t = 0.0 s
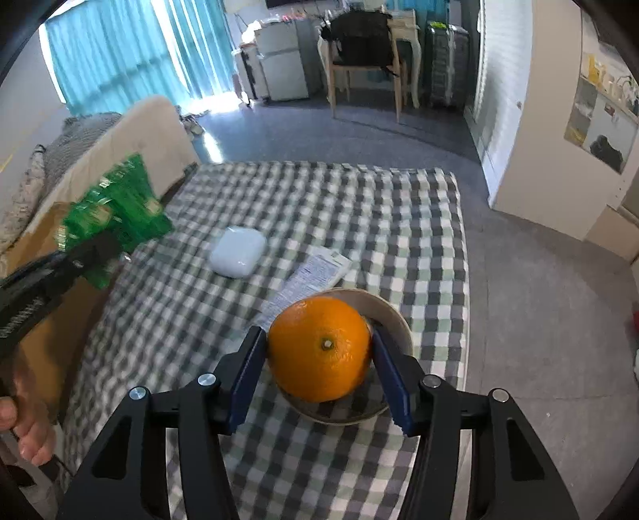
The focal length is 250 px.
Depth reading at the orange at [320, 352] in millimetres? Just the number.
102
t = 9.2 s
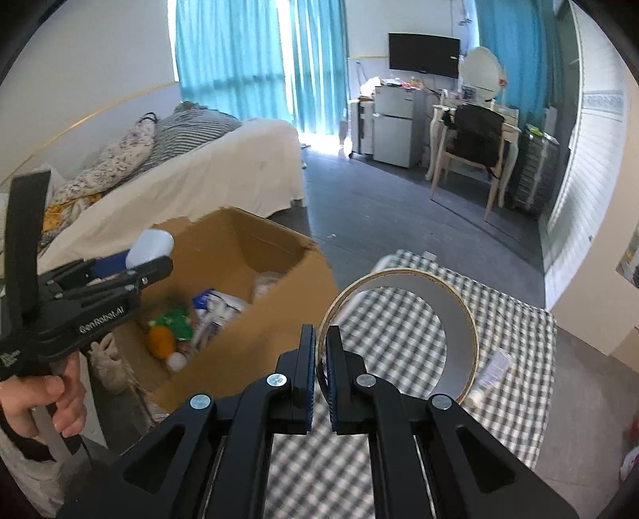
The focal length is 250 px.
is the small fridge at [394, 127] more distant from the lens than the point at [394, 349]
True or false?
True.
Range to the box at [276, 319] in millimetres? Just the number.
277
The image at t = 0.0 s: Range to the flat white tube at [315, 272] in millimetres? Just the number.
192
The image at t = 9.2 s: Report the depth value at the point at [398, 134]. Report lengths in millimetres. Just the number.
1968
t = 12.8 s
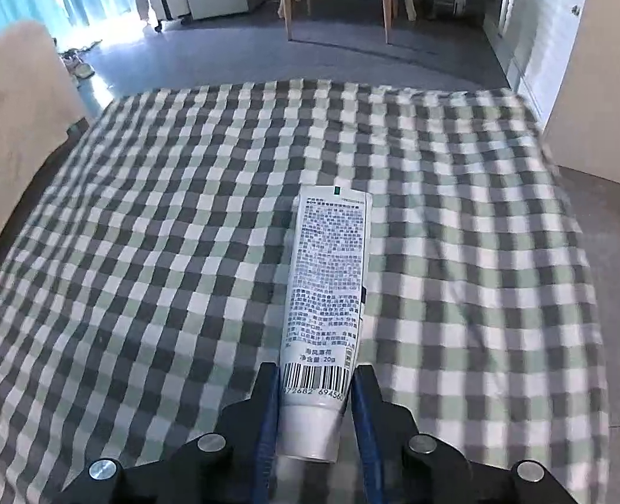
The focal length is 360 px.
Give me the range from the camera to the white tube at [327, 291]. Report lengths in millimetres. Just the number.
129
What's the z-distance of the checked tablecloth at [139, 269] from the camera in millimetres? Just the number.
176
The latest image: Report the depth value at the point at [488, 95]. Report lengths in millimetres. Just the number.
210
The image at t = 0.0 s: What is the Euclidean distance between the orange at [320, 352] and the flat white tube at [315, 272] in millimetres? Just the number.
96
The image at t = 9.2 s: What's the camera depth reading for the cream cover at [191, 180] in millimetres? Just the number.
955
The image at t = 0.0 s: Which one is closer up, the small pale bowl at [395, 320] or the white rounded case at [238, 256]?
small pale bowl
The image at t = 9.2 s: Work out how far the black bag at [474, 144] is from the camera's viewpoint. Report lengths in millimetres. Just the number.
1168
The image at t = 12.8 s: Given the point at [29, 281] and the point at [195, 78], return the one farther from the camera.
point at [195, 78]
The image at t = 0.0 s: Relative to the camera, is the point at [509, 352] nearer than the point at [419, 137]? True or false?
True.
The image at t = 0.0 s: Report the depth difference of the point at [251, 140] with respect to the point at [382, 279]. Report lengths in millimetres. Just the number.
1328
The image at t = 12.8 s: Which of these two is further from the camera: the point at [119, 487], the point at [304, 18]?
point at [304, 18]
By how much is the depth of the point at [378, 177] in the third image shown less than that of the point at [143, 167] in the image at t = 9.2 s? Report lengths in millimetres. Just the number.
798
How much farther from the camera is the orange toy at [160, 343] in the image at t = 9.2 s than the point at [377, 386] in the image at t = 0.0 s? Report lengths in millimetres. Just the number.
178
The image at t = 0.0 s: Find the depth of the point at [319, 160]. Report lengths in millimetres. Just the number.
1205
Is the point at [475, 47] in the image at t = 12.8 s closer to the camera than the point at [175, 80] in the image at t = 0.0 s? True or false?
True.
